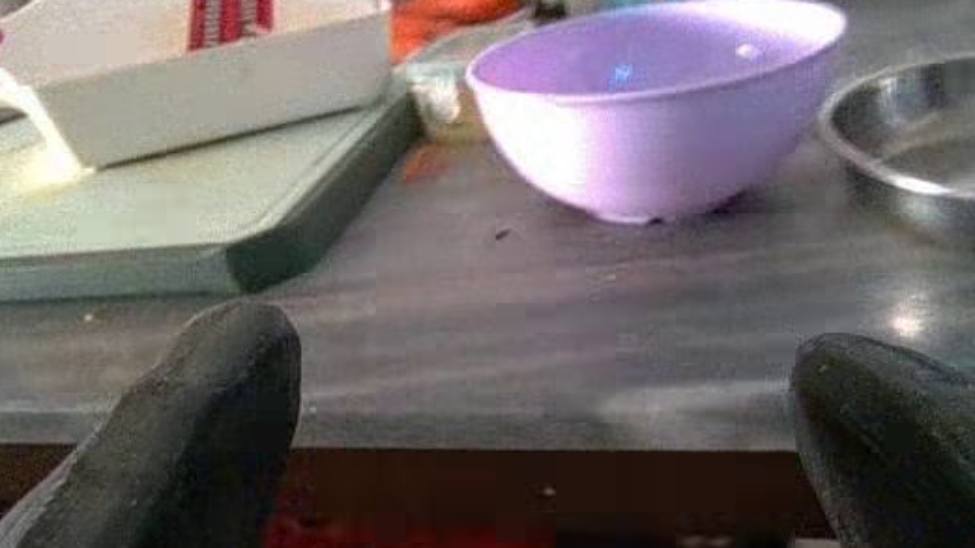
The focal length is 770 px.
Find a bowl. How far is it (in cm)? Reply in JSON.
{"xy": [655, 98], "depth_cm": 23.4}
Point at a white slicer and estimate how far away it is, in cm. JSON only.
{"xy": [176, 40], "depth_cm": 44.8}
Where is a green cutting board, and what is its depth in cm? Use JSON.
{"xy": [120, 210], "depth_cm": 36.9}
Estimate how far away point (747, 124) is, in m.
0.25
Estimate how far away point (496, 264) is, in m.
0.30
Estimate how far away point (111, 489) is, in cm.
6.2
